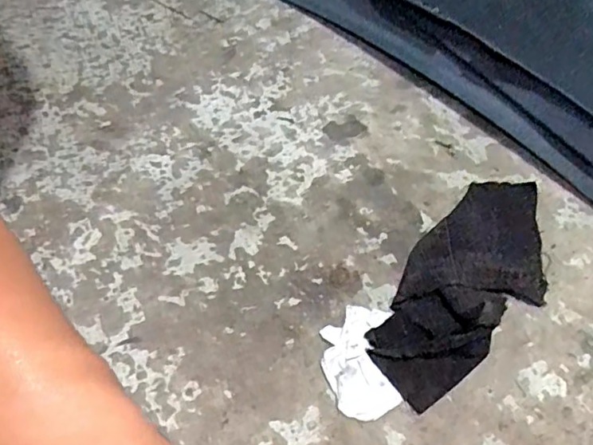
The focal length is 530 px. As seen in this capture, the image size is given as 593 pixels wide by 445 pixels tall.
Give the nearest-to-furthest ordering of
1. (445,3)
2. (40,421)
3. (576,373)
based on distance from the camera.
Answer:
(40,421) < (576,373) < (445,3)

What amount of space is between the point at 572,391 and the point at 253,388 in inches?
12.24

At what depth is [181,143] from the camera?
710mm

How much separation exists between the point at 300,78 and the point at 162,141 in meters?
0.23

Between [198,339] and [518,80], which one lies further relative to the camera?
[518,80]

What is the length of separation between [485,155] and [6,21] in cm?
75.9

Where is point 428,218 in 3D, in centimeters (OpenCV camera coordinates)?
(15.9, -0.4, 64.3)

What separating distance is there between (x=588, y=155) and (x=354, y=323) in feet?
1.24

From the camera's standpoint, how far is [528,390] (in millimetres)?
520

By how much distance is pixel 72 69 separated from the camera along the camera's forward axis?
80.3 cm

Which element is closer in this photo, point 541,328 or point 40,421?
point 40,421

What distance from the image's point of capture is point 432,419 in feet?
1.64

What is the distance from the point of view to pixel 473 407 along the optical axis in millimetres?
507

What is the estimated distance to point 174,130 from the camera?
0.73 meters

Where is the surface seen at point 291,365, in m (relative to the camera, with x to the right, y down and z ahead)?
(-0.005, 0.142, 0.532)

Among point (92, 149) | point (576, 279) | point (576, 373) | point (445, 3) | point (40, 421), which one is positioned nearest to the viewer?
point (40, 421)

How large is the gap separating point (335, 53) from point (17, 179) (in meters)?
0.49

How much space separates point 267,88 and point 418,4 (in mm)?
250

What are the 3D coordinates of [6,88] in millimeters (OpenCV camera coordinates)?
(-420, -195, 775)

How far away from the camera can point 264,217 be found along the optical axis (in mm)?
641

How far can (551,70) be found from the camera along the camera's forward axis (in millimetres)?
695

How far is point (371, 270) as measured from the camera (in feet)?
1.96

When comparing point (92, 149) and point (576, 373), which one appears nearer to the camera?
point (576, 373)
